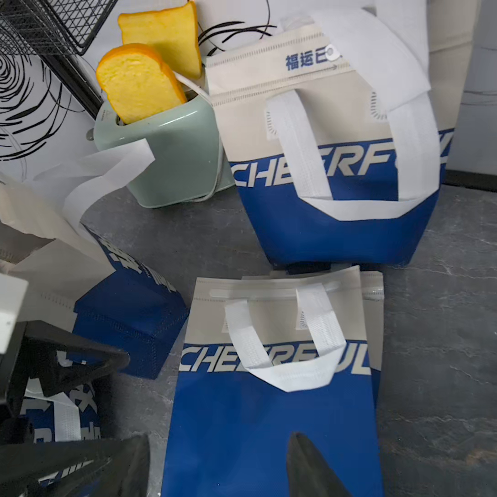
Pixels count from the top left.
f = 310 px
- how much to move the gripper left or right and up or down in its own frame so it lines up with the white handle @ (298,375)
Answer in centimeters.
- 6.8cm right and 10.7cm down
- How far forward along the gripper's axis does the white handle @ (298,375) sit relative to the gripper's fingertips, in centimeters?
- 14.0cm
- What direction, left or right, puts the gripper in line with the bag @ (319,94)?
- right
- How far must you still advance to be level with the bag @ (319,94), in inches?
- 7.8in
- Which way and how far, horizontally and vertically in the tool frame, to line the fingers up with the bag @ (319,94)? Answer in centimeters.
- 7.4cm right and 9.7cm up
